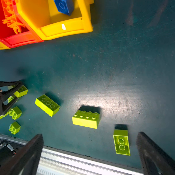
lateral/vertical alignment correction for the oblong lime brick at (121,141)
Answer in cm.

8.3 cm to the right and 13.0 cm down.

My fingers vs the small lime brick at (22,90): how far apart, left to right in cm?

Estimate: 20.1 cm to the left.

How far should the end effector advance along its axis to be level with the small lime brick at (22,90) in cm?

Approx. 21.6 cm.

How far ahead of your fingertips is the oblong lime brick at (121,141), counting only the way the gripper faces in cm?

Around 8.4 cm forward.

